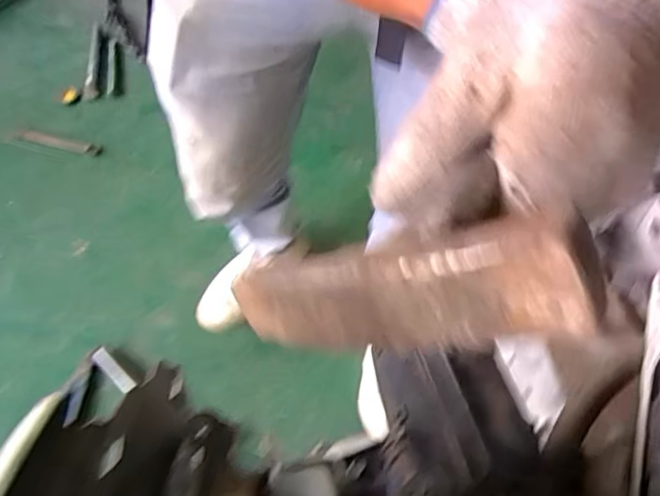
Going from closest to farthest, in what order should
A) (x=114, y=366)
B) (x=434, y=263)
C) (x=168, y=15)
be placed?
1. (x=434, y=263)
2. (x=168, y=15)
3. (x=114, y=366)

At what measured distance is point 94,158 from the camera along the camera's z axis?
4.576 feet

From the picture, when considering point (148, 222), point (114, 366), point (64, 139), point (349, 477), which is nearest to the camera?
point (349, 477)

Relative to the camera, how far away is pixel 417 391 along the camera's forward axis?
319 millimetres

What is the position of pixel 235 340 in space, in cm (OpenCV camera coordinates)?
(-19.1, 18.7, 109.6)

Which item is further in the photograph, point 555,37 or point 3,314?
point 3,314

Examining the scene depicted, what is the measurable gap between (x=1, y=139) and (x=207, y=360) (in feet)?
2.906

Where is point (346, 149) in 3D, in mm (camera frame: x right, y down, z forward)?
(42, -248, 1372)

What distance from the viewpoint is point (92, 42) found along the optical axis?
1.645 metres

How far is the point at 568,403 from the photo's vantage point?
0.393 m

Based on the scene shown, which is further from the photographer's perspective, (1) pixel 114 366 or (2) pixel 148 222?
(2) pixel 148 222

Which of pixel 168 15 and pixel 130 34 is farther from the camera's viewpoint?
pixel 130 34

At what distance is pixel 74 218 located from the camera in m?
1.294

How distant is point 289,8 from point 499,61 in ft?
1.312

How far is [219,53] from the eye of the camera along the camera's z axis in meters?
0.541

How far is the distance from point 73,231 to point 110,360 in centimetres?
37.7

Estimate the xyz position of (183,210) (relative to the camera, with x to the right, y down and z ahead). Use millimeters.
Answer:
(-337, -86, 1250)

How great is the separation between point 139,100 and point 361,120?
2.031 feet

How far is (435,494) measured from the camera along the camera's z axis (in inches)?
11.84

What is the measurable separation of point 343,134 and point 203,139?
2.533ft

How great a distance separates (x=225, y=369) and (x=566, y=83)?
3.213ft

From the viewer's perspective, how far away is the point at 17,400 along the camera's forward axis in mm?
1037

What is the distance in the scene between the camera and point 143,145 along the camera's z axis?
1393mm
